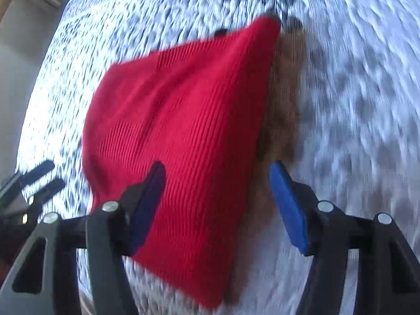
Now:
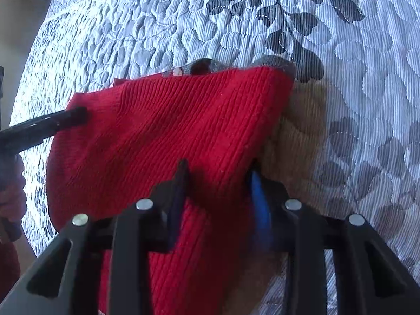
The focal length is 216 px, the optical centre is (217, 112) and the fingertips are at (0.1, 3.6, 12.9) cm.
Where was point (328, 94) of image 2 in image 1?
[307, 38]
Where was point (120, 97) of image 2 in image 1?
[157, 61]
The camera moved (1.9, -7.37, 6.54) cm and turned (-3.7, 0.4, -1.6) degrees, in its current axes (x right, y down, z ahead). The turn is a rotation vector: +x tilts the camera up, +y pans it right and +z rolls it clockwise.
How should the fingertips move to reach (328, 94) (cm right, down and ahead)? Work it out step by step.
Match in image 1: (307, 38)
Lens distortion: too large to triangulate
Estimated depth ~ 12.5 cm
Right of the camera ~ 7.2 cm
Down from the camera ~ -1.2 cm
From the fingertips = (right, down, depth) - fingertips = (7.2, -1.2, 12.5) - (0.1, 3.6, 12.9) = (7.1, -4.8, -0.4) cm
Between the fingers? no
